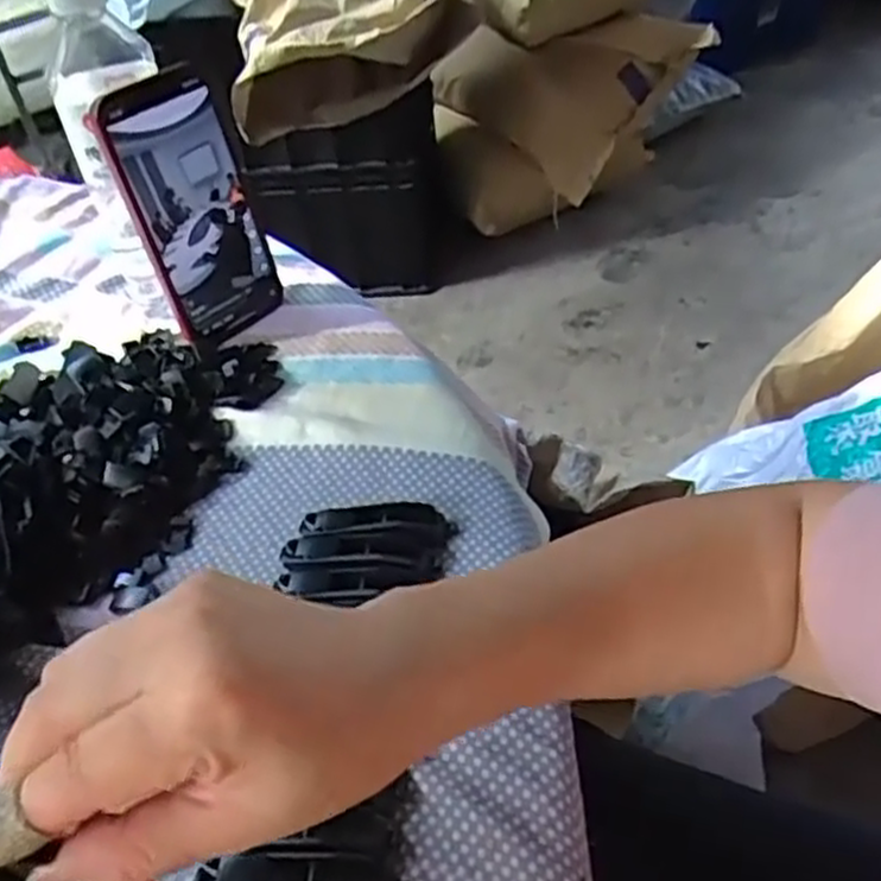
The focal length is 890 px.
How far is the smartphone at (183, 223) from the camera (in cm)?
53.8
